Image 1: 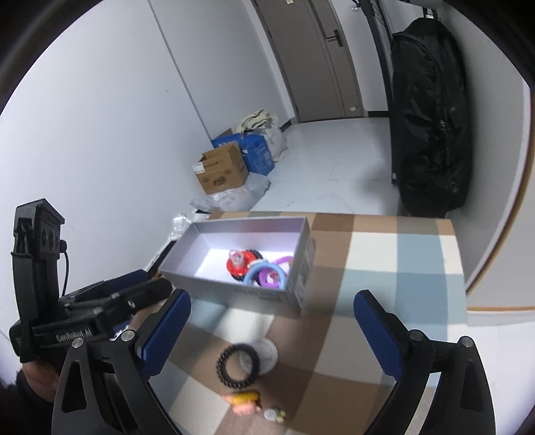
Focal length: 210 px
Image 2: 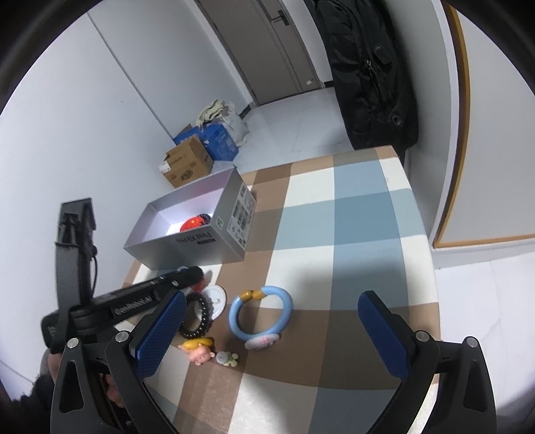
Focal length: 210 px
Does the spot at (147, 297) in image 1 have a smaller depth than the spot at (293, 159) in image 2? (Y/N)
Y
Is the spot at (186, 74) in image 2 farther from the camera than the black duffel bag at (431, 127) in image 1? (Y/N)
Y
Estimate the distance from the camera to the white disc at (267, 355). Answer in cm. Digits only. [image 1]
18.1
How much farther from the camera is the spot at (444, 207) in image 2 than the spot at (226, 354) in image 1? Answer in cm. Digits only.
10.1
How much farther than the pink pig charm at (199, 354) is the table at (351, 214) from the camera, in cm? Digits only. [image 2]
4.9
